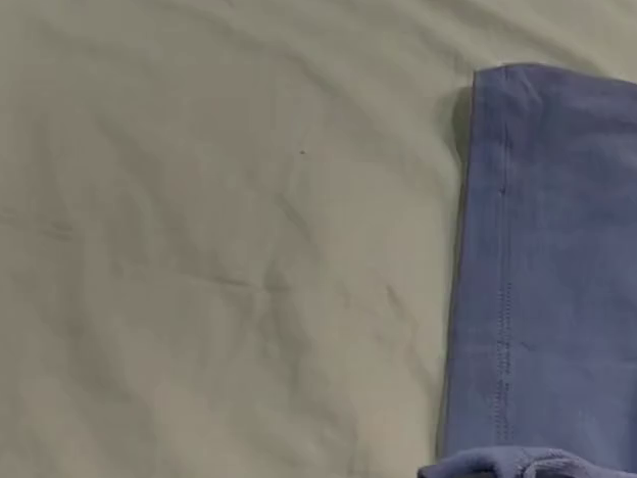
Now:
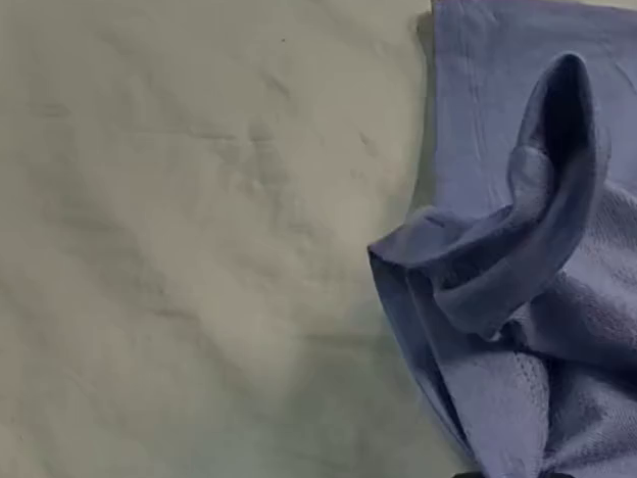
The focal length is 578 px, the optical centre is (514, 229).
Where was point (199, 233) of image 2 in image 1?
[207, 405]
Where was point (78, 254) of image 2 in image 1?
[84, 416]
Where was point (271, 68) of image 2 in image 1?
[283, 192]
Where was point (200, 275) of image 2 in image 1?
[210, 456]
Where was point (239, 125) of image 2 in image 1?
[248, 267]
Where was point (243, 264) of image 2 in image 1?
[254, 447]
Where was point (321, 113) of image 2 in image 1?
[336, 256]
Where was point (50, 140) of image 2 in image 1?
[52, 268]
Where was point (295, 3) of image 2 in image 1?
[311, 102]
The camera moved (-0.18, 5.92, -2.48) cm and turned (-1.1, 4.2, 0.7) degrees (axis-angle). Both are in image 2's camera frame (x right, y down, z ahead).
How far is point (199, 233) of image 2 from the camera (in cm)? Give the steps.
Same point in image 1: (207, 405)
Lens distortion: too large to triangulate
Estimated depth: about 19.9 cm
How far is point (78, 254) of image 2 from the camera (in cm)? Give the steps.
Same point in image 1: (84, 416)
Lens distortion: too large to triangulate
Estimated depth: about 18.5 cm
